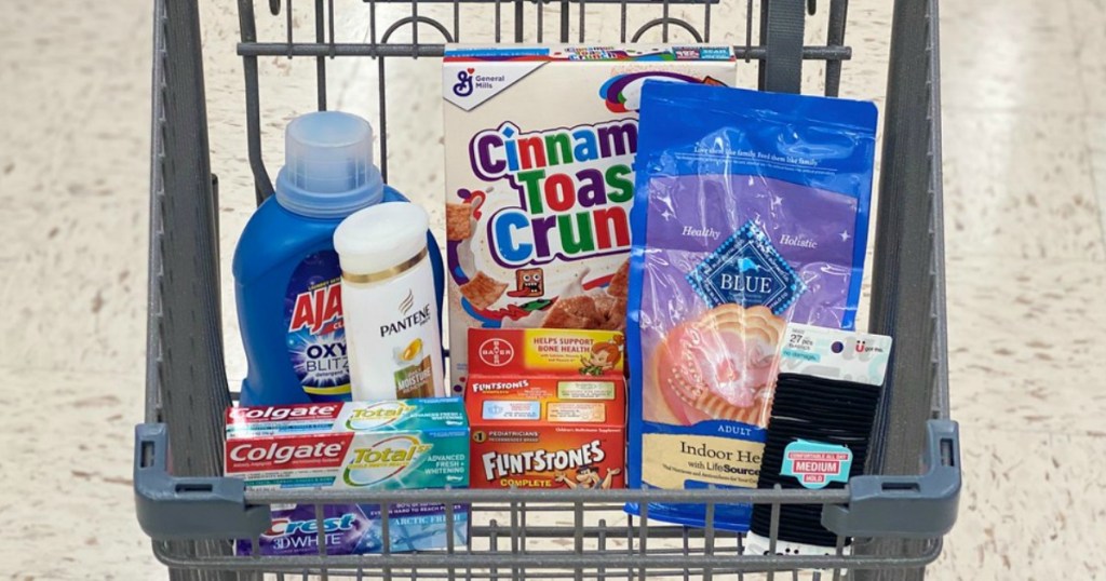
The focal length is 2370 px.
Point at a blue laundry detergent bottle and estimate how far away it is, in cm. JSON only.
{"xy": [307, 262], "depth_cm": 167.5}
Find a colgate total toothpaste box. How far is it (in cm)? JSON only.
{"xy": [352, 464], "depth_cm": 158.7}
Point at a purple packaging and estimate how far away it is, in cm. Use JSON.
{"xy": [732, 273], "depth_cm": 167.5}
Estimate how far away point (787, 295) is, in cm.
167.4
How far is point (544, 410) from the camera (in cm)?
166.8
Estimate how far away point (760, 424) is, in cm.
164.8
